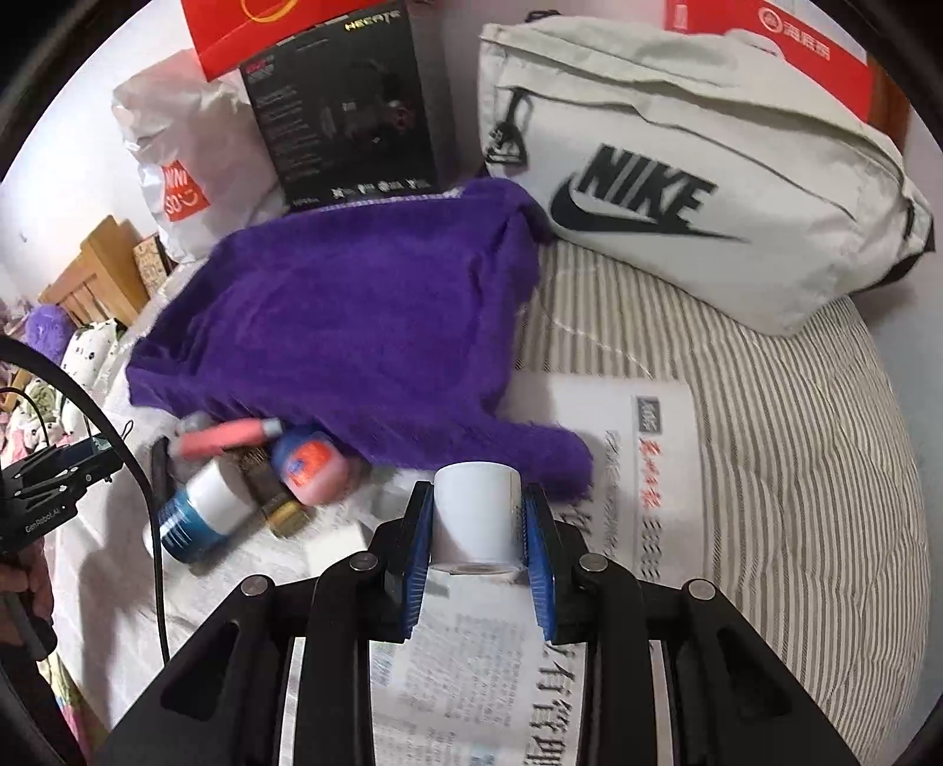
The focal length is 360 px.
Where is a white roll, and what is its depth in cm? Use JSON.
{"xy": [476, 517], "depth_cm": 9.8}
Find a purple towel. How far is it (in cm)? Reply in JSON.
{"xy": [368, 323], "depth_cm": 23.7}
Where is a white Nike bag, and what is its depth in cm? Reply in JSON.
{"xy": [695, 161], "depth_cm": 15.6}
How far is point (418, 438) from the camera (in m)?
0.16
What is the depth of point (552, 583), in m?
0.07
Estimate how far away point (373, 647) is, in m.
0.13
